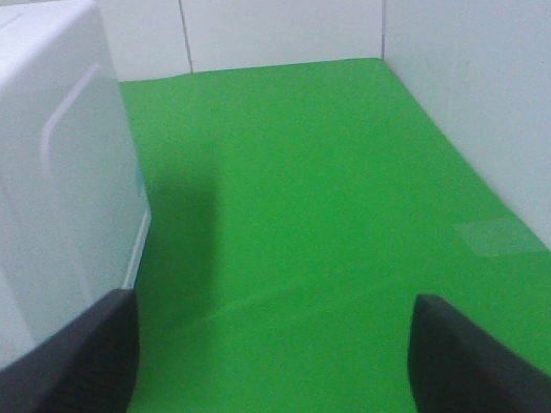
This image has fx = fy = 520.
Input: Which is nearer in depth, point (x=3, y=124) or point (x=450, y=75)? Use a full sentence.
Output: In the comparison between point (x=3, y=124) and point (x=450, y=75), the closer to the camera is point (x=3, y=124).
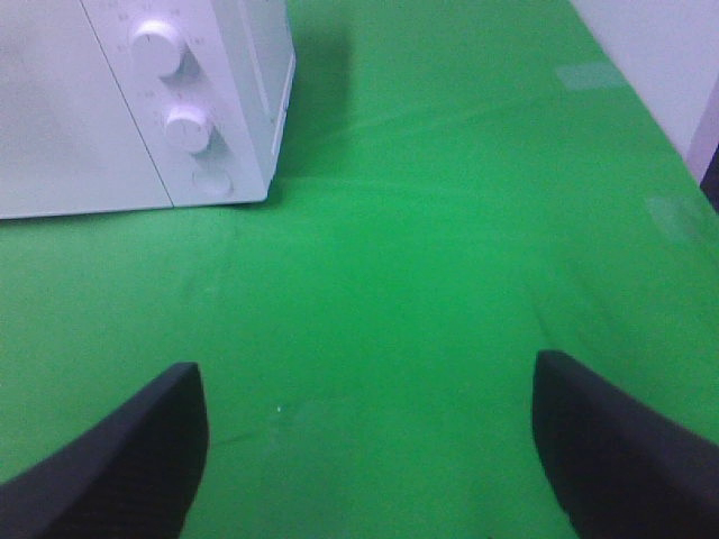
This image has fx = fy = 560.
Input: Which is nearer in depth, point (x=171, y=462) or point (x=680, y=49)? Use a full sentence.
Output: In the comparison between point (x=171, y=462) and point (x=680, y=49), the closer to the camera is point (x=171, y=462).
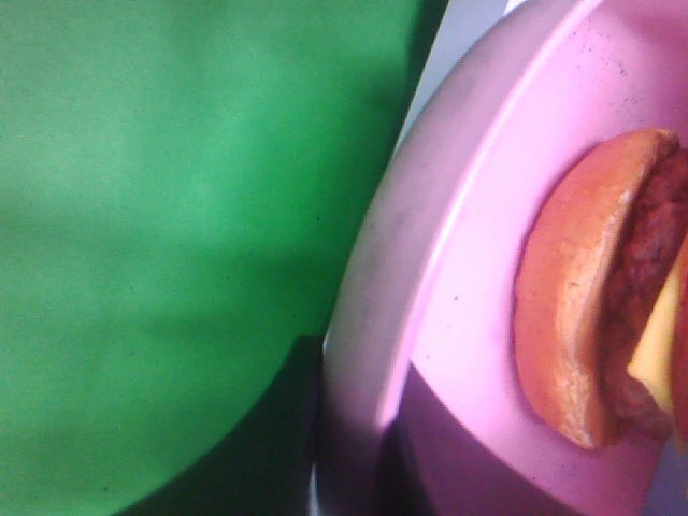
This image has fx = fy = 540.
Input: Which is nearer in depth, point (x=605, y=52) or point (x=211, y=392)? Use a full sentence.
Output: In the comparison between point (x=605, y=52) and point (x=211, y=392), the closer to the camera is point (x=605, y=52).
